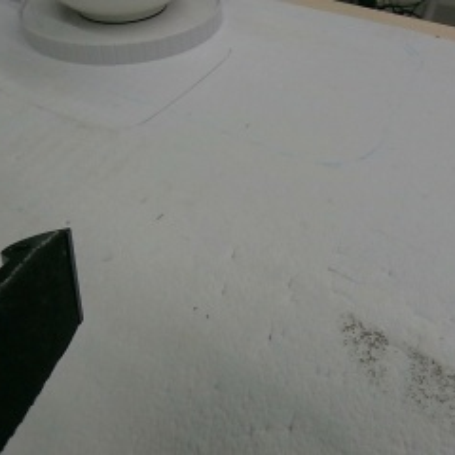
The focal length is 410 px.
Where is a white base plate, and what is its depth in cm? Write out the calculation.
Pixel: (76, 40)
Edges: (23, 32), (215, 32)
Size in pixels = 215 − 23 = 192 px
Physical size ≈ 14.8 cm
Distance = focal length × physical size / size in pixels = 410 × 14.8 / 192 = 31.6 cm
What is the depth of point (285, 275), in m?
0.180
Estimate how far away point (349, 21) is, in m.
0.355
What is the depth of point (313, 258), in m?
0.186
